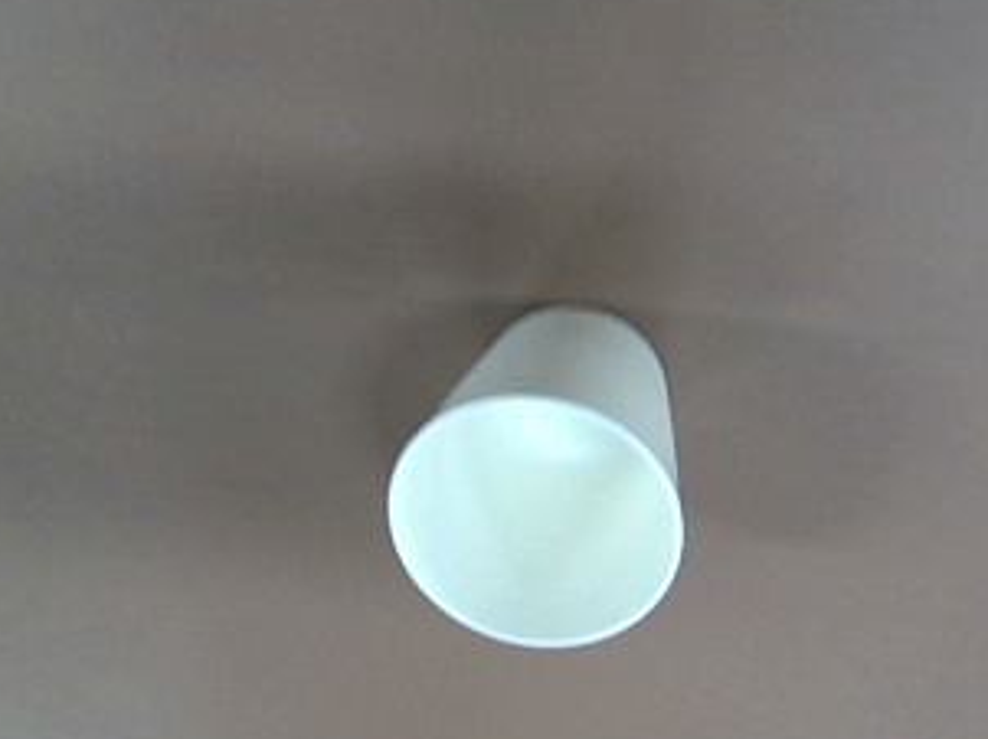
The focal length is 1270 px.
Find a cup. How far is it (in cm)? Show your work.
Location: (528, 577)
Endpoints: (536, 312), (536, 645)
Span in the image = 645 - 312 = 333 px
True span ≈ 9.7 cm
Depth = focal length · true span / span in the image = 1270 · 9.7 / 333 = 37.0 cm
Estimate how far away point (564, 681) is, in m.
0.444
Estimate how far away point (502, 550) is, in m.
0.369
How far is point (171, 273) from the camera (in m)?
0.399
